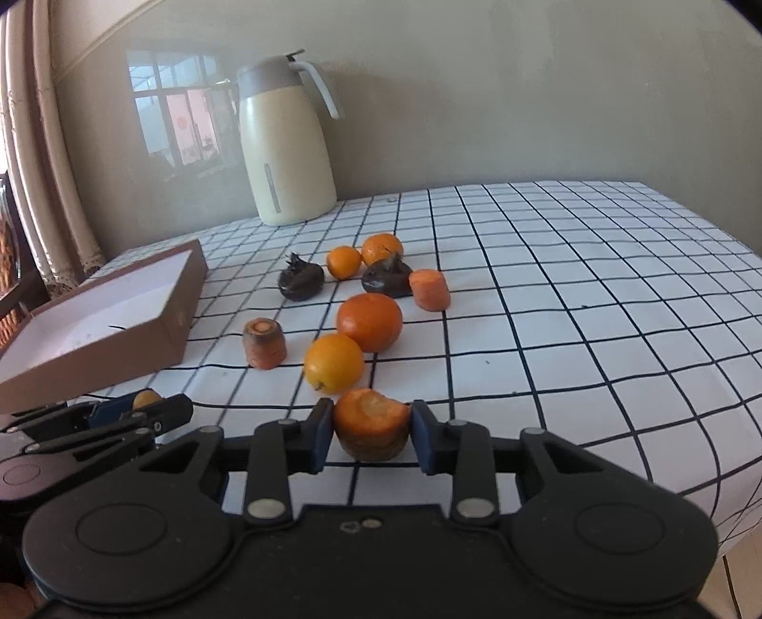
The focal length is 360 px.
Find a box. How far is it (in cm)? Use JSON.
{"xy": [105, 323], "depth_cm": 35.9}
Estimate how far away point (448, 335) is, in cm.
24.0
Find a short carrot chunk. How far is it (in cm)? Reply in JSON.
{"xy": [371, 426], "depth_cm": 12.1}
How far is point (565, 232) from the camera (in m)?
0.350
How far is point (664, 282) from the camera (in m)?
0.238
